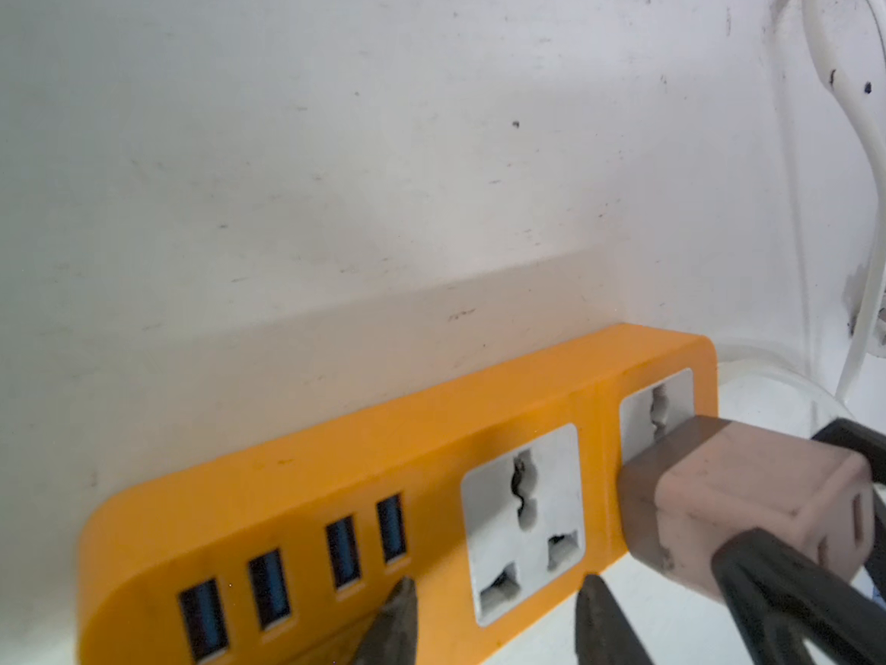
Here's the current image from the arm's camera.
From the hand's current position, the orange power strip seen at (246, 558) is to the left.
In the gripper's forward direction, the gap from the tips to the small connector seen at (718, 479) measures 1.2 inches.
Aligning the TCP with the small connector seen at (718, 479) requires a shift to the right.
